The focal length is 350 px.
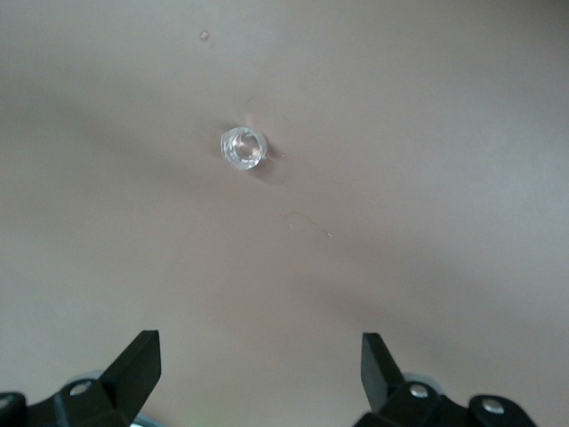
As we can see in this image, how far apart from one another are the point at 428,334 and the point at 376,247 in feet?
0.532

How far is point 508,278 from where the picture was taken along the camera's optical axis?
0.480 metres

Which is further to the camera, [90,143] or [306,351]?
[306,351]

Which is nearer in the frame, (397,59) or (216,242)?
(397,59)

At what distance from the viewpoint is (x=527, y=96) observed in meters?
0.415

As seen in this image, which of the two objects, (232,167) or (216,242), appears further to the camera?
(216,242)

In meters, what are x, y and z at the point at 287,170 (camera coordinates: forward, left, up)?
(0.464, -0.001, 0.060)

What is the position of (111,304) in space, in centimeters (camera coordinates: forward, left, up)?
(54.9, 28.1, -14.4)

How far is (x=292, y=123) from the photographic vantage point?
0.447 meters

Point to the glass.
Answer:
(243,149)

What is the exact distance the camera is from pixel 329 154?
454 mm

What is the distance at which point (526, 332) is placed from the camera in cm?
49.9

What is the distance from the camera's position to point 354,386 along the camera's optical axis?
55.1 centimetres

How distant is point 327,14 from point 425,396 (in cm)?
42.6

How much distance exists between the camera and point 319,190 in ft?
1.537

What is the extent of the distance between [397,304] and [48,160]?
0.550 meters

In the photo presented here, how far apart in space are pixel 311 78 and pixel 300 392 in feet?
1.581

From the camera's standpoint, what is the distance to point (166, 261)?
51.8 centimetres
